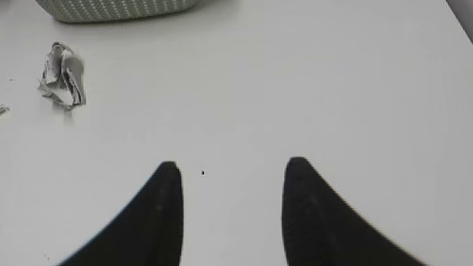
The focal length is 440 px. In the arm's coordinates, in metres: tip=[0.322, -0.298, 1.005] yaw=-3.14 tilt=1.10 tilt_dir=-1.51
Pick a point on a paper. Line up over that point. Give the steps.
Paper: pixel (61, 82)
Spot straight below the gripper: below the picture
Error right in the picture ~ -0.187 m
Error up in the picture ~ 0.234 m
Picture right, in the arm's axes = (cos(yaw), sin(yaw)) = (cos(-3.14), sin(-3.14)) = (-1.000, -0.002)
Picture up, in the arm's axes = (-sin(yaw), cos(yaw)) = (0.002, -1.000)
Move = error right * picture right + error up * picture up = -0.187 * (-1.000, -0.002) + 0.234 * (0.002, -1.000) = (0.187, -0.234) m
New position = tip + move = (0.322, -0.298) + (0.187, -0.234) = (0.509, -0.532) m
Distance to move = sqrt(0.187**2 + (-0.234)**2) = 0.300 m
Already lined up (within 0.02 m)? 0.300 >= 0.02, so no
